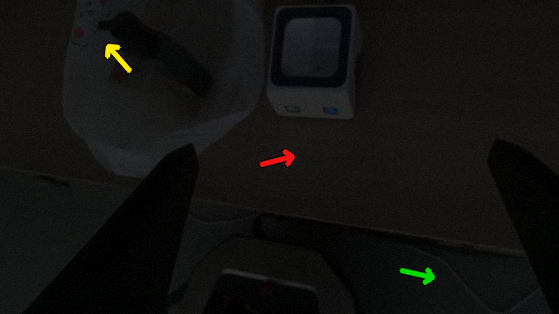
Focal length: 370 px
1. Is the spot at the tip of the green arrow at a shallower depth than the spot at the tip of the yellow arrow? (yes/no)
No.
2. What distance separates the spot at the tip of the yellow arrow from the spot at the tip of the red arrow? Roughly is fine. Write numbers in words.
Twenty-three centimetres.
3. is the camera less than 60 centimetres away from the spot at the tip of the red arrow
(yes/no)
Yes.
